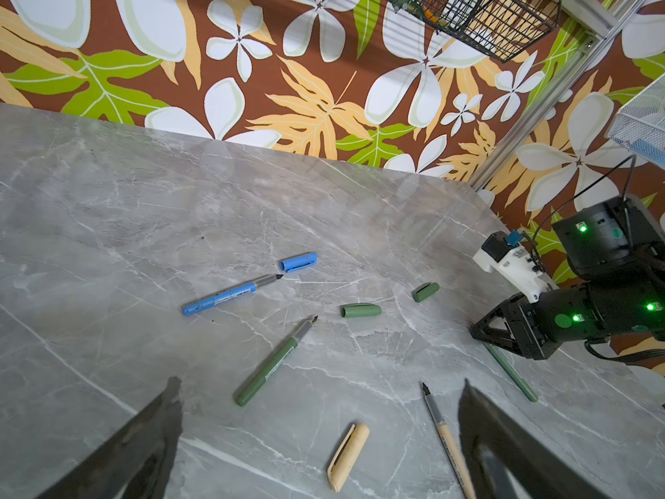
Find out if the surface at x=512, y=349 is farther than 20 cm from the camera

Yes

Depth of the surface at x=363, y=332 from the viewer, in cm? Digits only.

36.1

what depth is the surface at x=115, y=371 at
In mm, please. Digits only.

233

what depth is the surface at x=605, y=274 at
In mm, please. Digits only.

300

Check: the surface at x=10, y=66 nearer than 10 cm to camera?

No

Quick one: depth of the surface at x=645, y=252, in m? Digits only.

0.275

